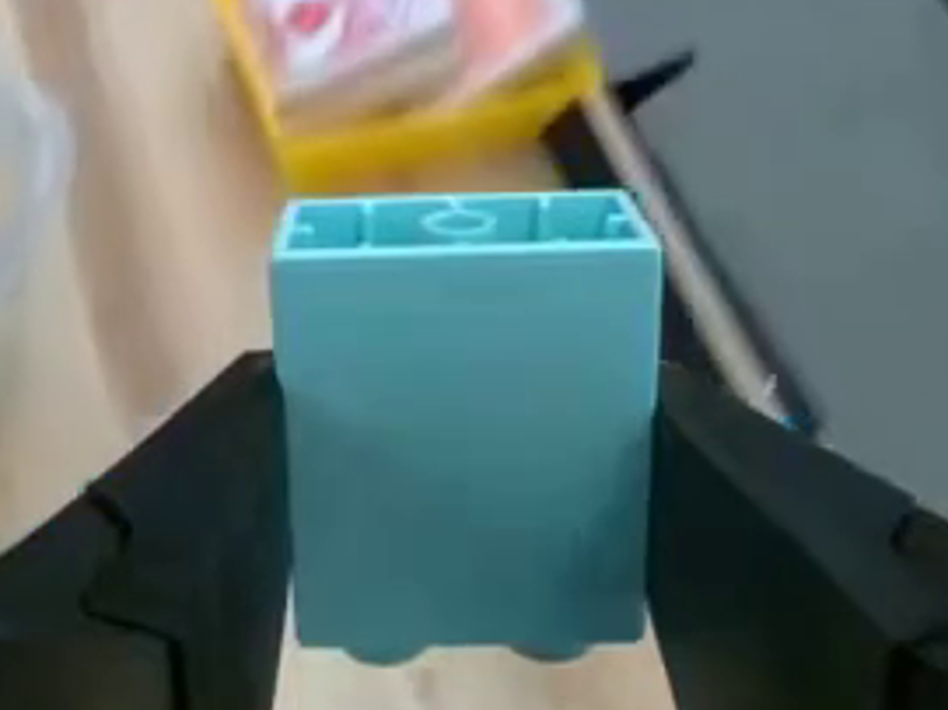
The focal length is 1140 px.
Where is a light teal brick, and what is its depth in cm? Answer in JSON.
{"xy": [467, 410], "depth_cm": 9.5}
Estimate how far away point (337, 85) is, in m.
0.490
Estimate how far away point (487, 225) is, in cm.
9.5
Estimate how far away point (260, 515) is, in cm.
7.9
